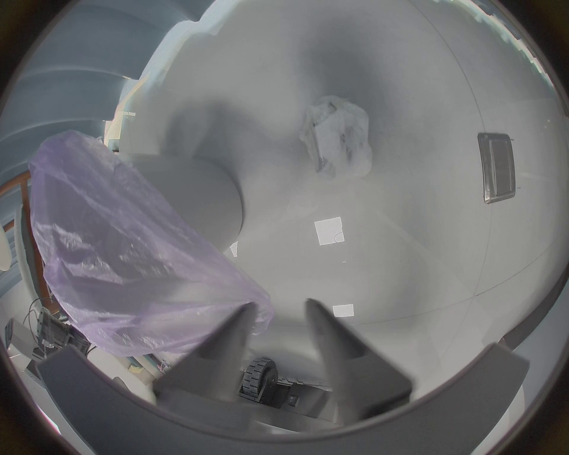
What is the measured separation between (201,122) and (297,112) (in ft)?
0.60

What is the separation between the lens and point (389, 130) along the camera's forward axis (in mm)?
162

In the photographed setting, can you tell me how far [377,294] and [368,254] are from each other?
0.295 ft

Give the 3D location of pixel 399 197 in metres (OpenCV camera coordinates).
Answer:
(0.166, -0.044, 0.187)

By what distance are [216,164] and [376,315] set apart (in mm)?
427

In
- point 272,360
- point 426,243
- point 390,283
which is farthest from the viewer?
point 272,360

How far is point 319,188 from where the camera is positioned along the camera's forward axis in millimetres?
219

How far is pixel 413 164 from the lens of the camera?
0.545 feet

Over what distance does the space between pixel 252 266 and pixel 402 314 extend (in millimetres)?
328

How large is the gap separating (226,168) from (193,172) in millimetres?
95

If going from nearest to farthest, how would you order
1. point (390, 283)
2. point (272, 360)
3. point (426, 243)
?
point (426, 243) → point (390, 283) → point (272, 360)

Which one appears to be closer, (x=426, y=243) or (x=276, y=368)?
(x=426, y=243)

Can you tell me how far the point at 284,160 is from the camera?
0.722 ft

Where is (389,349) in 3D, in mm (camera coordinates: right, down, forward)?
(264, 303, 276)

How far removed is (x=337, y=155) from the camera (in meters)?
0.14

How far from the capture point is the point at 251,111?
206mm

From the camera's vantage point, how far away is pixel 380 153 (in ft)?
0.58

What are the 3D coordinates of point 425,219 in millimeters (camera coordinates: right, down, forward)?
(214, -13, 183)

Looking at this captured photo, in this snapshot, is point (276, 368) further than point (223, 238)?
Yes

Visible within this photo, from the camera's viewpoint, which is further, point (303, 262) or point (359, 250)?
point (303, 262)

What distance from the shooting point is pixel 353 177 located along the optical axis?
0.20 m

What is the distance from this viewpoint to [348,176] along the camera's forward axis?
0.659 ft

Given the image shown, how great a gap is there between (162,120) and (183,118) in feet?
0.28
